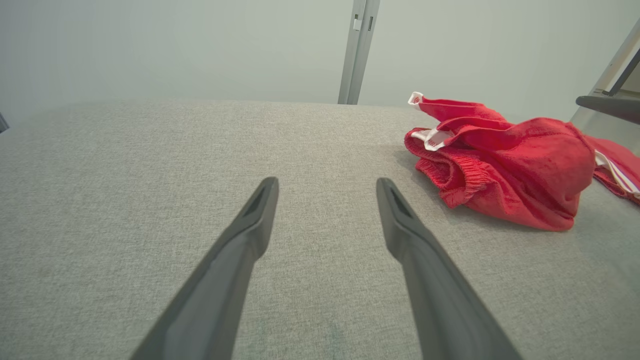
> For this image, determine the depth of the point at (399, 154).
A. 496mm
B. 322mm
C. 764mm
B
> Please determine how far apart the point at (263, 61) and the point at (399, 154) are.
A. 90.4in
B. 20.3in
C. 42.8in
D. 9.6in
B
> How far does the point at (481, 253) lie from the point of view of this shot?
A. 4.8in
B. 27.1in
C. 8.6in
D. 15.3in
C
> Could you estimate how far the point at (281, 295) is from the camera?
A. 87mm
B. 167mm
B
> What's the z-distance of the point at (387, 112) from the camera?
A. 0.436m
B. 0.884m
A
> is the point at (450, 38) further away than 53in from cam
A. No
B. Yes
A
